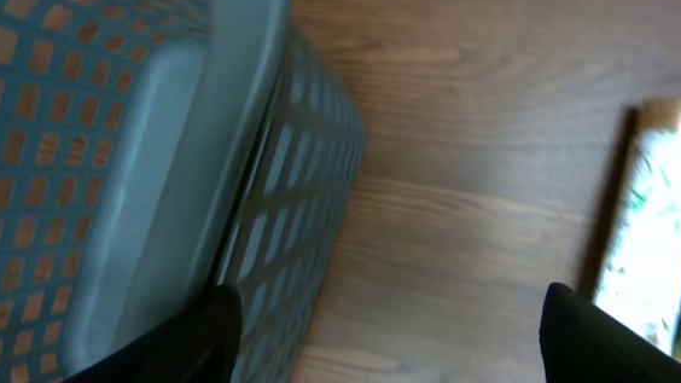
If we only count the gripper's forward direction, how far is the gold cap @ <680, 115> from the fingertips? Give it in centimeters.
Approximately 19.2 centimeters
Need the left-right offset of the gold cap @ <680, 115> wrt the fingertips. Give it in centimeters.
Right by 21.0 centimeters
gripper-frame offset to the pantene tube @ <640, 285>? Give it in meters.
Right by 0.184 meters / down by 0.126 meters / forward by 0.141 meters
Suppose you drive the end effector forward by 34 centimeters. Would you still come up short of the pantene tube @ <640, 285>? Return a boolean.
False
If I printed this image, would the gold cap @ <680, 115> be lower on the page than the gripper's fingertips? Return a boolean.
False
